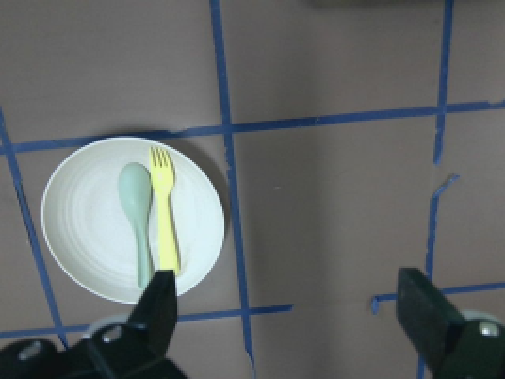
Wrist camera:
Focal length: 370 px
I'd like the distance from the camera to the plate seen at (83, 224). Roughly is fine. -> 43 centimetres.
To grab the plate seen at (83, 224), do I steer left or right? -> Left.
